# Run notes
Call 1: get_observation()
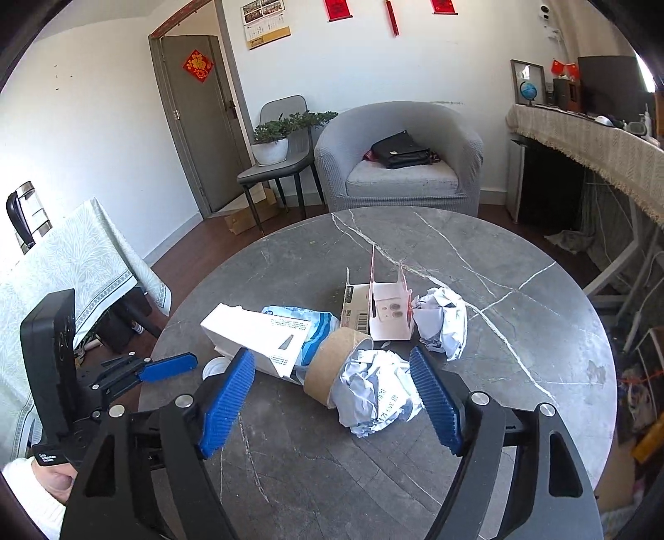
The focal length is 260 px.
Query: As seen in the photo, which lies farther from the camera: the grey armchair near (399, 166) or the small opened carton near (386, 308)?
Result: The grey armchair
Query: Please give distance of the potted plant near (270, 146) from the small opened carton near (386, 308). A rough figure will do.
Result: 135 cm
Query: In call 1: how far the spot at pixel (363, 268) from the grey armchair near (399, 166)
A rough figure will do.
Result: 97 cm
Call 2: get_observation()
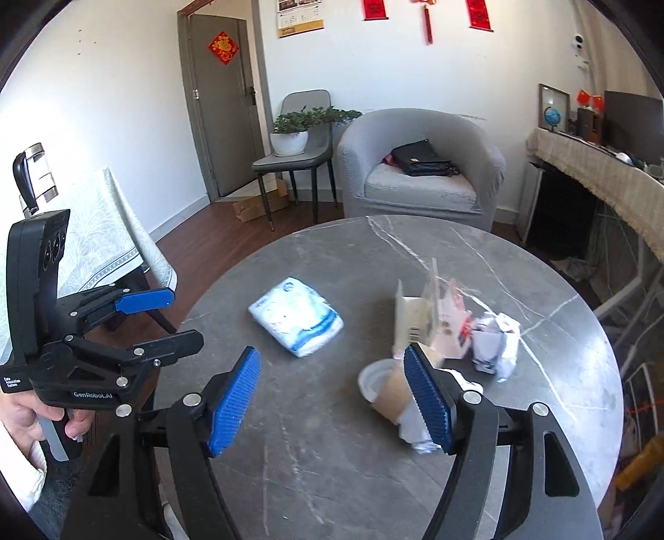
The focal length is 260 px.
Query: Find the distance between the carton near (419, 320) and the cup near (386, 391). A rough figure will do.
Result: 9 cm
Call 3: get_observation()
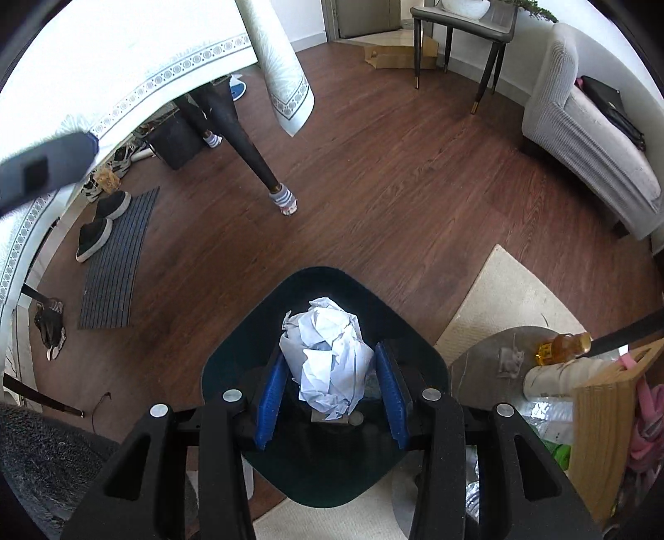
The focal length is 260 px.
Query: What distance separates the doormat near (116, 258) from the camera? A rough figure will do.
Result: 70 cm
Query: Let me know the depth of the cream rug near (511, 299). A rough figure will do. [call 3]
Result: 51 cm
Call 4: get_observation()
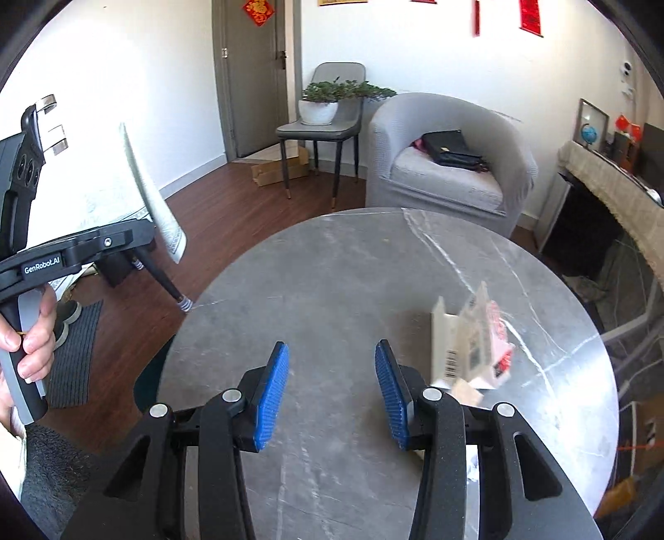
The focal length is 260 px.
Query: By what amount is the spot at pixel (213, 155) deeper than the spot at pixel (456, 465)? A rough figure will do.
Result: 188 cm
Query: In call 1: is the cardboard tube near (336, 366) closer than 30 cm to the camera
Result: Yes
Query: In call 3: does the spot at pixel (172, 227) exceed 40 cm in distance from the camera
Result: Yes
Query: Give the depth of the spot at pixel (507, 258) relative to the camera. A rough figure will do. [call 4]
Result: 28 cm
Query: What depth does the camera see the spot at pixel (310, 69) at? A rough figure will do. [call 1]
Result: 118 cm
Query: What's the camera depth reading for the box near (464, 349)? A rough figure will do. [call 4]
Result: 17 cm
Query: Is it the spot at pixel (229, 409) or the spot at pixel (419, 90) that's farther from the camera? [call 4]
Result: The spot at pixel (419, 90)
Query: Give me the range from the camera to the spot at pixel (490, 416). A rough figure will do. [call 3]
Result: 6 cm
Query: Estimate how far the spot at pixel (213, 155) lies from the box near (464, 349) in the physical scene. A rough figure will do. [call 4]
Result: 241 cm
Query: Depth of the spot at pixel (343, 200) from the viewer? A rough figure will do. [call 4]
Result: 144 cm
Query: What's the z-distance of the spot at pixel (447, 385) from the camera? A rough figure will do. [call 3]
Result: 21 cm
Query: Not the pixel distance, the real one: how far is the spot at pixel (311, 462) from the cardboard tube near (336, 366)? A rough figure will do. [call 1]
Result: 7 cm
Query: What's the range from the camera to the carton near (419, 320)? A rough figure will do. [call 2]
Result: 21 cm
